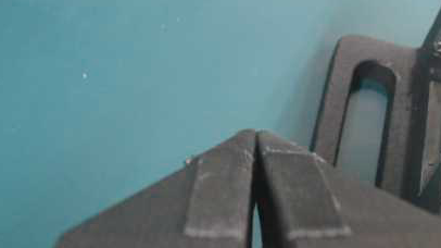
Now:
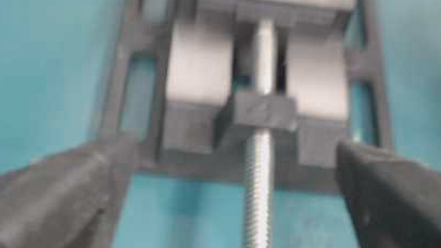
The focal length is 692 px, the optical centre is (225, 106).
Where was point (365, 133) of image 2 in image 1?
out of view
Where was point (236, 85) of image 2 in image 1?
out of view
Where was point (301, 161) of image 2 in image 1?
out of view
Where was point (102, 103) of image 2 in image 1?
out of view
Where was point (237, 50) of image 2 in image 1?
out of view
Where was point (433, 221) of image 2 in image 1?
on the gripper
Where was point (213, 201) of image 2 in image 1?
out of view
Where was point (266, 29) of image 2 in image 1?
out of view
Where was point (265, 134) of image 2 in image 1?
out of view
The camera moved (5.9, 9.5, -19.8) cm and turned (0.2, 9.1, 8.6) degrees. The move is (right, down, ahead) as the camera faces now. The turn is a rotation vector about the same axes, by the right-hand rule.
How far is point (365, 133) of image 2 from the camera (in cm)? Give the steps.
Match in image 1: out of view, so can't triangulate
Estimated depth ≈ 38.5 cm
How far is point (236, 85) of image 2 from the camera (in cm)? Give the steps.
Match in image 1: out of view, so can't triangulate
Estimated depth ≈ 38.4 cm
